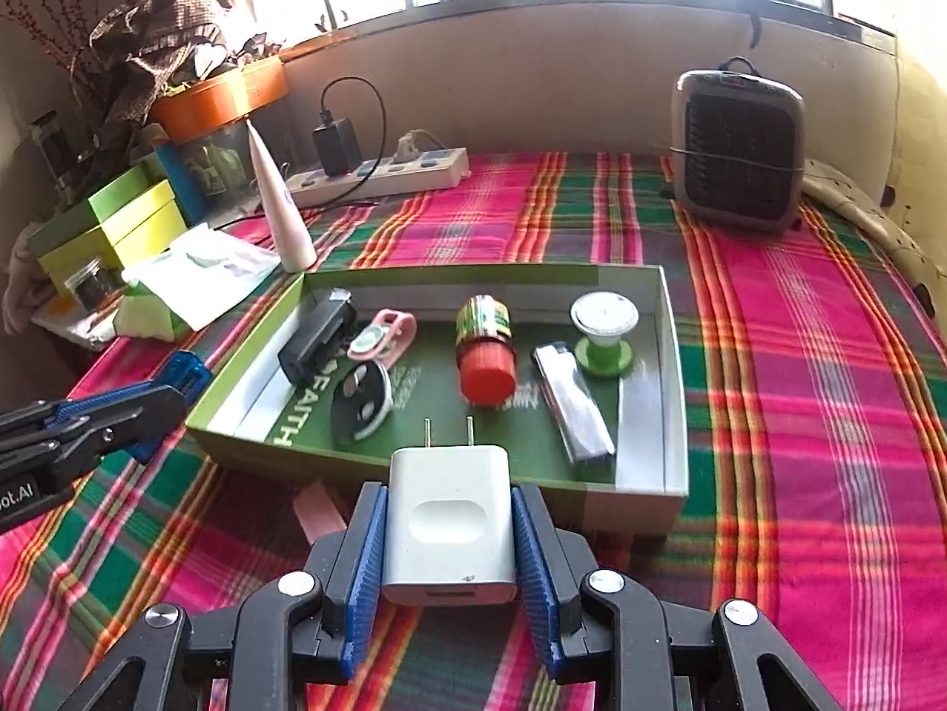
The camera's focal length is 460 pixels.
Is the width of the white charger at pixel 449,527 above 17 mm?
yes
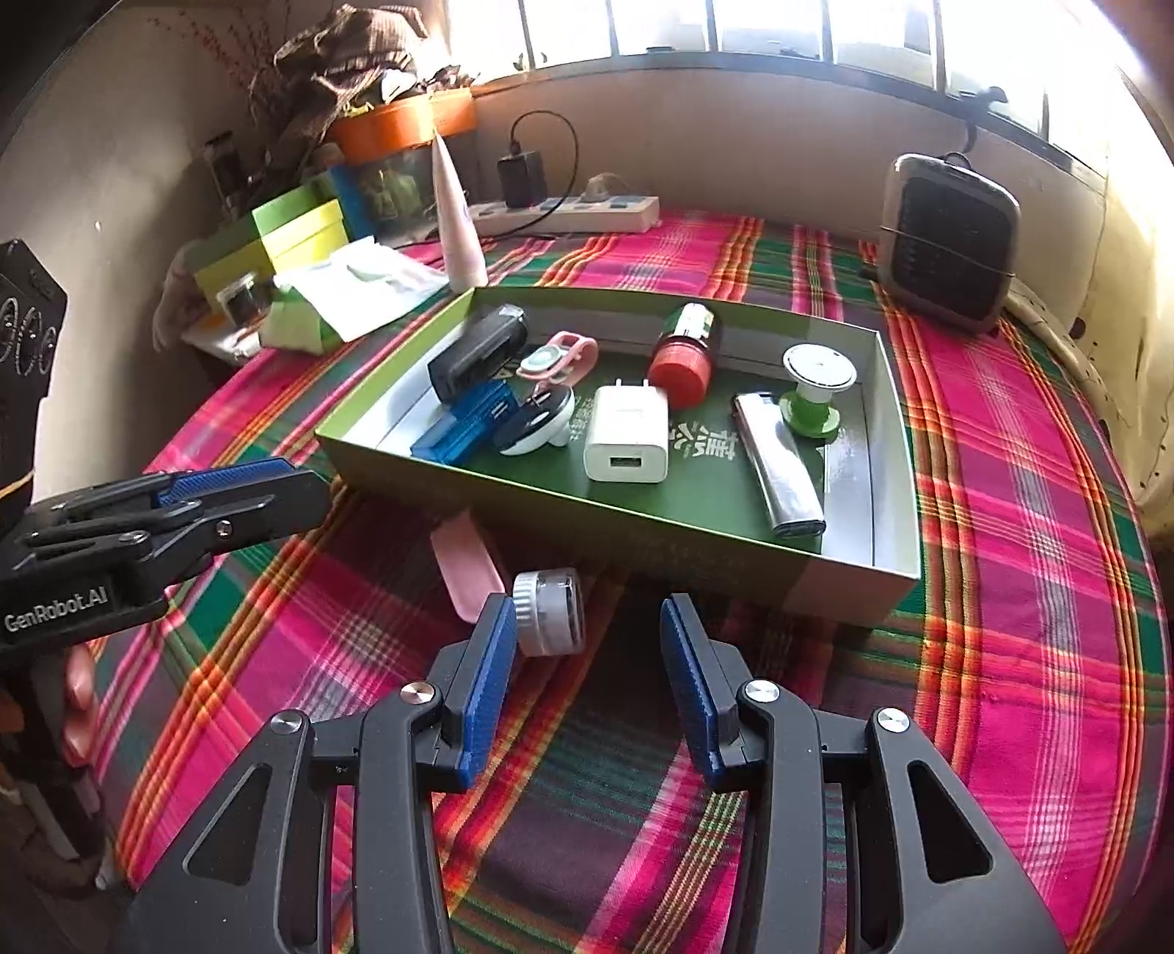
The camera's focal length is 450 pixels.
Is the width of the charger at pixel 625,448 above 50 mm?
no
